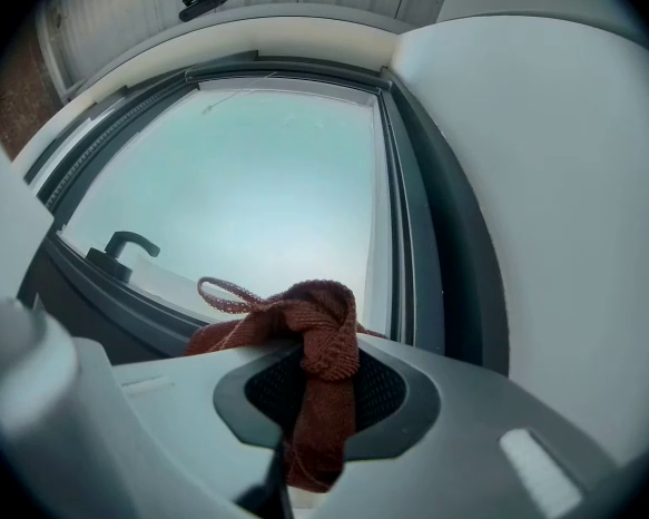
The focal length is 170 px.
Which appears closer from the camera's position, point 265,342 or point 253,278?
point 265,342

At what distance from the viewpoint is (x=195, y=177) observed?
25.0cm

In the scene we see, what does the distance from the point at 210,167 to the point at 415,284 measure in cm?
37.9

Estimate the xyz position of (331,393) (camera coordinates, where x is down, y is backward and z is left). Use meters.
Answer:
(0.074, -0.079, -0.003)

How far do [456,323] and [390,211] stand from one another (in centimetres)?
15.3

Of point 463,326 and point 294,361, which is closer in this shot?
point 294,361

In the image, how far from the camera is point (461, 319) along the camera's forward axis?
109 mm

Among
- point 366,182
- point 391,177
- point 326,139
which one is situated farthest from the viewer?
point 326,139

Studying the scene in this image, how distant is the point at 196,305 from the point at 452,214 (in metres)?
0.306

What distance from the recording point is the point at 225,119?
1.110ft

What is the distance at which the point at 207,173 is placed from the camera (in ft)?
0.843

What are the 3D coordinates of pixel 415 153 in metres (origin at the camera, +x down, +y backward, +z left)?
(-0.168, -0.218, -0.145)

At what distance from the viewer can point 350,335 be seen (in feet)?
0.261

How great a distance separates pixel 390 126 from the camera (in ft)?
0.902

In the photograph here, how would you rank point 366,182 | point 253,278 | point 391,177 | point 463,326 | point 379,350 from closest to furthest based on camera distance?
point 379,350 < point 463,326 < point 253,278 < point 391,177 < point 366,182

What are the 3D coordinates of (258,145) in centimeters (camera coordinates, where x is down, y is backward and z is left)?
(-24.1, -30.2, 14.1)

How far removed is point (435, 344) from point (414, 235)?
0.324ft

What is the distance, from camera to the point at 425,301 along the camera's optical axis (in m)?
0.124

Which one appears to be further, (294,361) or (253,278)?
(253,278)

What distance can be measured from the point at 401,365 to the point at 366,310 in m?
0.140

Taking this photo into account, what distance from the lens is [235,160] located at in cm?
27.6

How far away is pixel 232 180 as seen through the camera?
25.6cm

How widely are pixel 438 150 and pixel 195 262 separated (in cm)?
37.5
